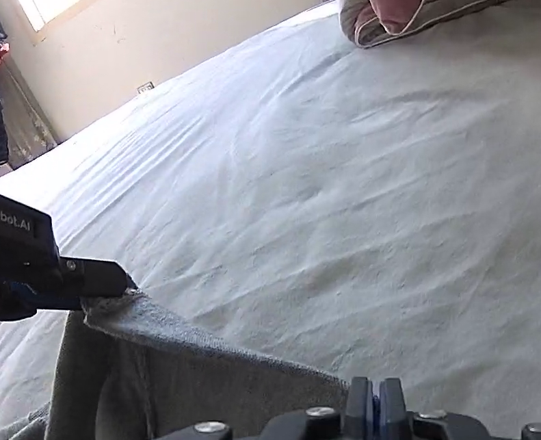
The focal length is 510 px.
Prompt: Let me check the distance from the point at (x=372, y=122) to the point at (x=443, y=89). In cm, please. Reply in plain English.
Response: In the real scene, the point at (x=372, y=122) and the point at (x=443, y=89) are separated by 7.9 cm, point to point.

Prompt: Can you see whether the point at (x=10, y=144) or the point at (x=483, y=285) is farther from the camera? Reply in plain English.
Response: Seen from the camera, of the point at (x=10, y=144) and the point at (x=483, y=285) the further one is the point at (x=10, y=144).

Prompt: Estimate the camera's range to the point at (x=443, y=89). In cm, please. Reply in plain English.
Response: The point at (x=443, y=89) appears at a camera distance of 47.7 cm.

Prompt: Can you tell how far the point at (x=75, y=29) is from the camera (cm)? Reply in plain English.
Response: The range from the camera to the point at (x=75, y=29) is 236.0 cm.

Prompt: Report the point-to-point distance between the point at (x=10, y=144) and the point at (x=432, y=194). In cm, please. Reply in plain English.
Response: As the crow flies, the point at (x=10, y=144) to the point at (x=432, y=194) is 263.3 cm.

